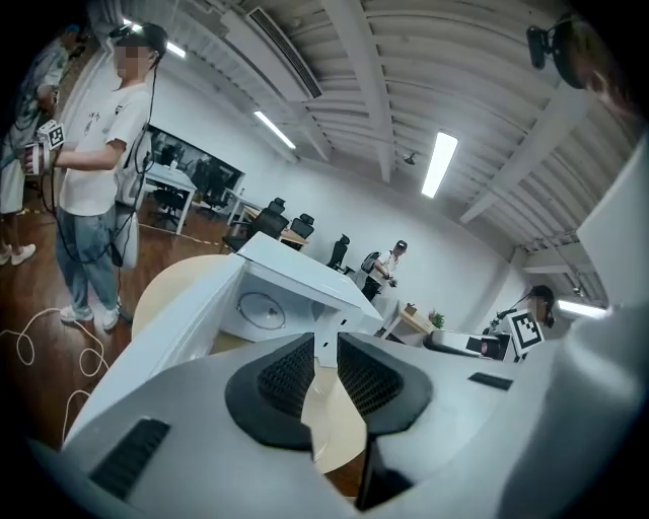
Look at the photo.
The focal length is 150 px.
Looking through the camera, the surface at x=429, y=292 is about 2.48 m away.
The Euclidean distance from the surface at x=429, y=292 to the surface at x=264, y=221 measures 3.02 m.
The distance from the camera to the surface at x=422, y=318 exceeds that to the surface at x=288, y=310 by 1.52 m.
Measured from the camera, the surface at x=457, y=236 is 2.31 m away.
